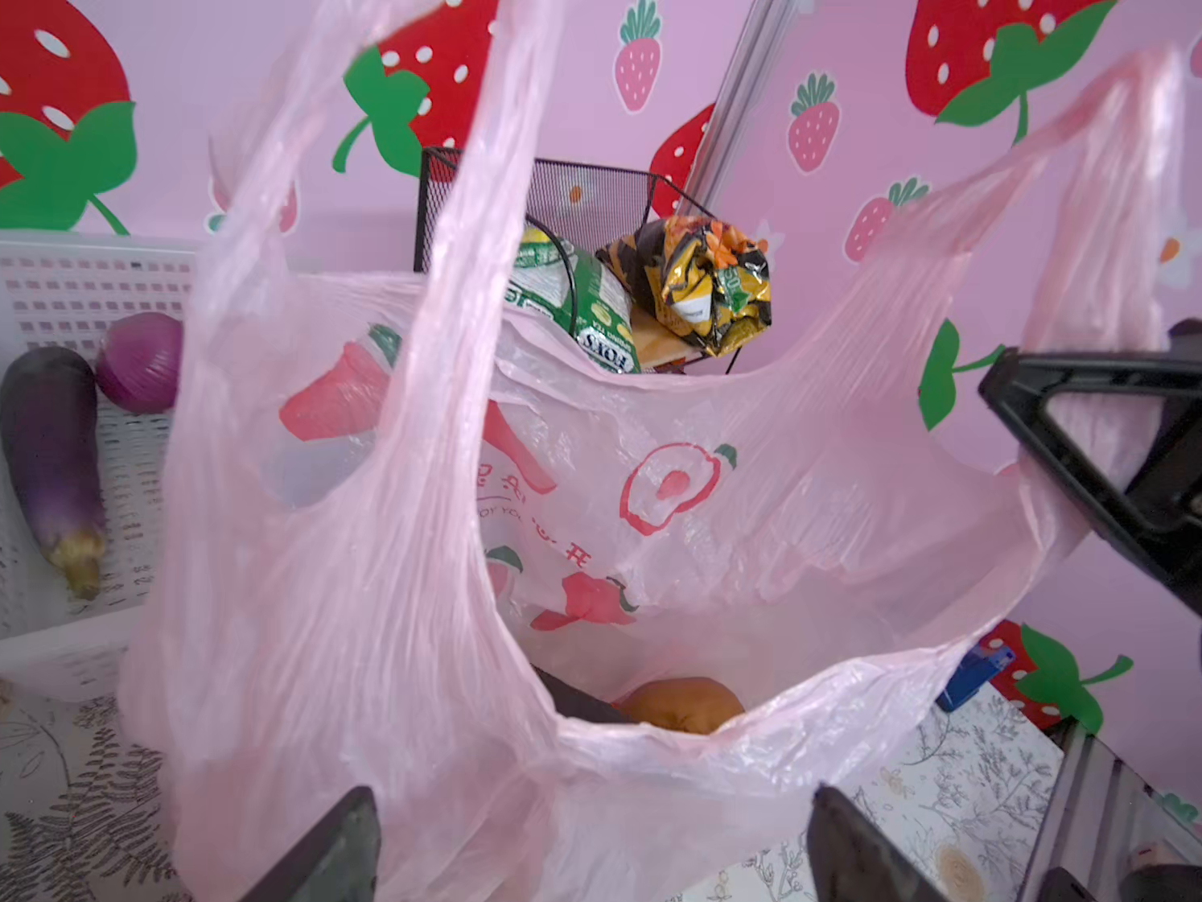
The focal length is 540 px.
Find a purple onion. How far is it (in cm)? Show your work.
Position in the image: (133, 367)
Opposite edges: (132, 412), (144, 313)
Size in the image = sqrt((144 - 132)**2 + (412 - 313)**2) = 100 px
Real size ~ 7.2 cm
Distance from the camera = focal length * real size / size in the image = 540 * 7.2 / 100 = 38.9 cm
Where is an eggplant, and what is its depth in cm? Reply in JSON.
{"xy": [48, 404], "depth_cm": 36.6}
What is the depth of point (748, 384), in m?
0.240
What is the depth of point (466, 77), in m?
0.509
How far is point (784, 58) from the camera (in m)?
0.656
